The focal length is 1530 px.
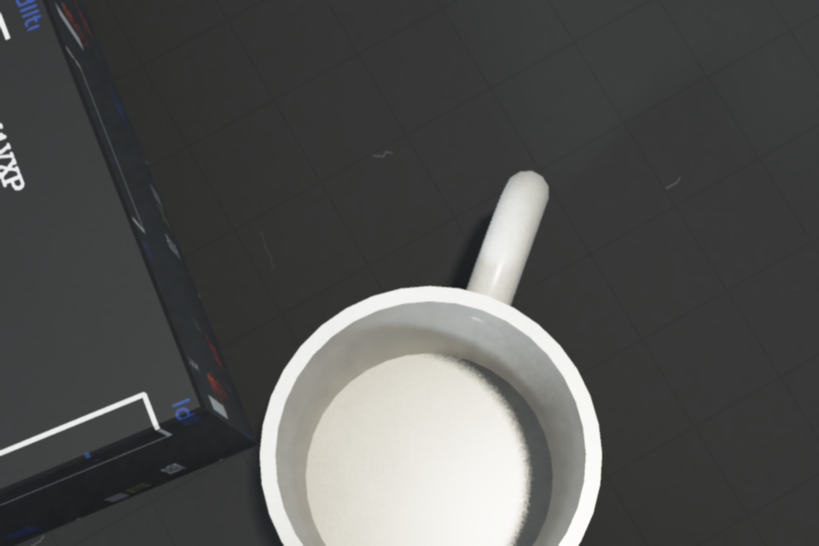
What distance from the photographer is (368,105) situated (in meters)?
0.405

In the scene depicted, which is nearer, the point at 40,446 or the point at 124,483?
the point at 40,446

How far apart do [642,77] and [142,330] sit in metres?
0.169

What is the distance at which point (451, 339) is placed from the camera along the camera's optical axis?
36.1 cm

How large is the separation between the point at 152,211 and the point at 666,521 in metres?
0.149

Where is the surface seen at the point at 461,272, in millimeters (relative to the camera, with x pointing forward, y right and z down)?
(396, 14, 0)

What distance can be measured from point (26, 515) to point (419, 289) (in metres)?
0.105

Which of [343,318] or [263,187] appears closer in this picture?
[343,318]

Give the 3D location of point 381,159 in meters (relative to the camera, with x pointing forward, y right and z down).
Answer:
(0.402, -0.007, -0.030)

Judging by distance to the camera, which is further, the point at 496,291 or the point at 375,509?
the point at 375,509

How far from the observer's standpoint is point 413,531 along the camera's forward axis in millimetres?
380

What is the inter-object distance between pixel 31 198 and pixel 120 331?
33mm

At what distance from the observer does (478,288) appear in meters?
0.321

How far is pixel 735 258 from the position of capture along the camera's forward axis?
39.6cm

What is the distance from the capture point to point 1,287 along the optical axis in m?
0.299

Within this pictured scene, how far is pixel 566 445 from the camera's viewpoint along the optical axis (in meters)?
0.340

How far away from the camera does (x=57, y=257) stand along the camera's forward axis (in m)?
0.300
